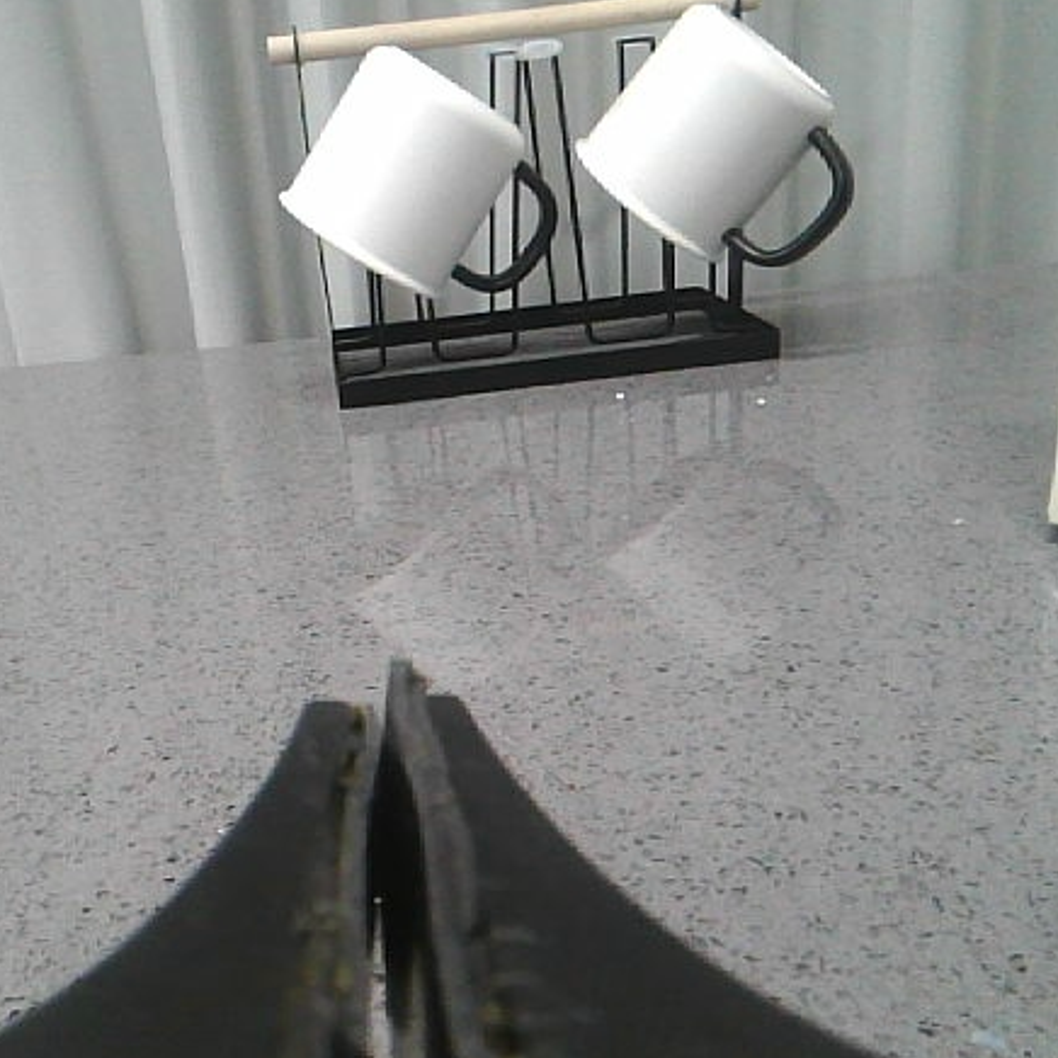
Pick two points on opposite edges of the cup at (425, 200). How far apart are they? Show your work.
Physical span ≈ 8.6 cm
Opposite edges: (381, 272), (485, 106)
Apparent span = sqrt((485 - 381)^2 + (272 - 106)^2) = 196 px
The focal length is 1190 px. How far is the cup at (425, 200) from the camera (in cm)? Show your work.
Distance from the camera = focal length * physical span / apparent span = 1190 * 8.6 / 196 = 52.2 cm
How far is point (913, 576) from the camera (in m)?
0.363
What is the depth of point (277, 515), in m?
0.471
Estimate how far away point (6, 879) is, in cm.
27.0
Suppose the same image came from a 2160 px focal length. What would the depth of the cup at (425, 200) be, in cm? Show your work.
Distance from the camera = focal length * physical span / apparent span = 2160 * 8.6 / 196 = 94.8 cm
